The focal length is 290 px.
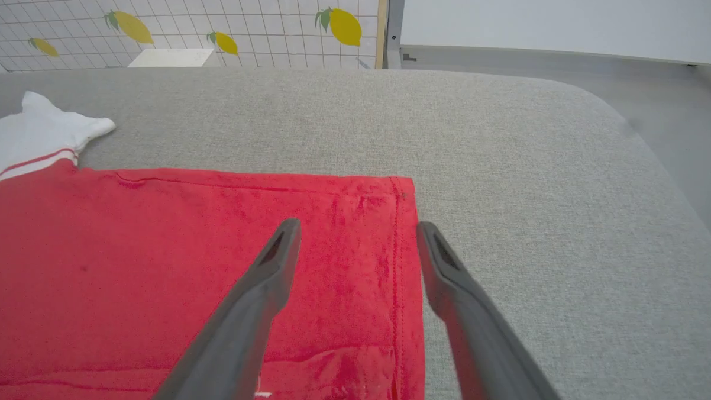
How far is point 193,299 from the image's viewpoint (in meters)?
0.174

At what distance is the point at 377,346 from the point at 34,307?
0.715 feet

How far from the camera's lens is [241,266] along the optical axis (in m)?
0.186

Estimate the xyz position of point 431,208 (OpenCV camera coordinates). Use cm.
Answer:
(5.7, 0.7, 22.0)

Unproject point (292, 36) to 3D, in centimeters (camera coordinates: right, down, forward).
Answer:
(-16.7, -43.7, 77.7)

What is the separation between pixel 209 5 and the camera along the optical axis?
721 mm

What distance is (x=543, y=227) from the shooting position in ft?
0.711

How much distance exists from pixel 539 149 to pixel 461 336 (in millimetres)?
255

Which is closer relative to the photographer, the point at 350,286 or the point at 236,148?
the point at 350,286

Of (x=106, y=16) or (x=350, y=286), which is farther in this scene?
(x=106, y=16)

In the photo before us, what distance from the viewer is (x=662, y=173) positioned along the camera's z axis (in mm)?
268

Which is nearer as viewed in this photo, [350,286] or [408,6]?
[350,286]

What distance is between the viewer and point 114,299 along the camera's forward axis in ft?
0.574

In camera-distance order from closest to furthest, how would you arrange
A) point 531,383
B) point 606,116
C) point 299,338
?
1. point 531,383
2. point 299,338
3. point 606,116

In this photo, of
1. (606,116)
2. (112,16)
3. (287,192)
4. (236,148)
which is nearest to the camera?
(287,192)

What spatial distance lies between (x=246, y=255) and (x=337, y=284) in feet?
0.206

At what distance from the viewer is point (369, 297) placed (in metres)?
0.176

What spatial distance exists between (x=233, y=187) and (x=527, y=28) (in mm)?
1033

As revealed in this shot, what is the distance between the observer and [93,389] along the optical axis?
14.6cm

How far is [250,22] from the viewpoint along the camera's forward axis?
29.54 inches

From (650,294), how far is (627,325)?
0.115 ft

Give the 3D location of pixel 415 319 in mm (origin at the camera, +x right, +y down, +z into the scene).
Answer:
(35, 70, 171)

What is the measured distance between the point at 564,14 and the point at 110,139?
1.127 m
